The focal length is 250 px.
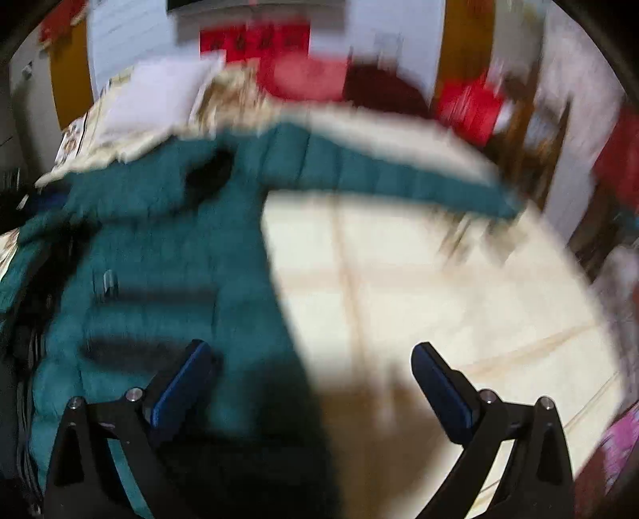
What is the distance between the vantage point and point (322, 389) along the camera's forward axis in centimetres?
13.7

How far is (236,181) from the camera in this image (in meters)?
0.250

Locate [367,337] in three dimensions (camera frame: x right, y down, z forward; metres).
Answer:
(0.040, 0.045, 0.162)

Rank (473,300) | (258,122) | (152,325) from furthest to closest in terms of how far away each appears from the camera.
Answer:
(258,122)
(473,300)
(152,325)

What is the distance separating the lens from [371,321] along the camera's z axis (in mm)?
170

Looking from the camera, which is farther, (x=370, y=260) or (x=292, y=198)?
(x=292, y=198)

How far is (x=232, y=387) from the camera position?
4.54 inches

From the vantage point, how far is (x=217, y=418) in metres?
0.102

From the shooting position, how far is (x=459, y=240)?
240mm

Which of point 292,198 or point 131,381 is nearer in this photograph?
point 131,381

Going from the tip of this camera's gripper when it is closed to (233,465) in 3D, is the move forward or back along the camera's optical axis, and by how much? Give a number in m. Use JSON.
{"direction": "back", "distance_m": 0.046}

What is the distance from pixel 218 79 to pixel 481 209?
1027 millimetres

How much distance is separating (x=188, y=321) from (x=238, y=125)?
1.708 feet

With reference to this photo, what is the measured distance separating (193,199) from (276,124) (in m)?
0.175

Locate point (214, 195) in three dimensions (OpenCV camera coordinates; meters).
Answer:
(-0.100, -0.082, 0.235)

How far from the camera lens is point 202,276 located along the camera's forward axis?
16.5cm

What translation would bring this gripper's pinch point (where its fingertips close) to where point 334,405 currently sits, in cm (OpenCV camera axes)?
(1.3, 4.3, 0.2)

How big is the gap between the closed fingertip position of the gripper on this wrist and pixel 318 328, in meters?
0.037

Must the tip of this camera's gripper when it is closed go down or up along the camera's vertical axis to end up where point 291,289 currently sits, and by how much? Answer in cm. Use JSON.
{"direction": "up", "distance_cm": 2.4}

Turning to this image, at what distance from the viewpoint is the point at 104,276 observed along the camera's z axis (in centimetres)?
15.4

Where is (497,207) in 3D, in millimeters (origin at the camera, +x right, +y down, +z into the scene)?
(270, -94, 266)

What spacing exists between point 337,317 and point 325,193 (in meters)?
0.149

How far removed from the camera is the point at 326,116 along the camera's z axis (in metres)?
0.576

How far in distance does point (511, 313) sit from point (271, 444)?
23.2 centimetres

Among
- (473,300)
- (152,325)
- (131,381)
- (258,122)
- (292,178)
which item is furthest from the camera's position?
(258,122)

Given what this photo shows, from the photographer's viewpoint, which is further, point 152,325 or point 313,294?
point 313,294

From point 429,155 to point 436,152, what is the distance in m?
0.049
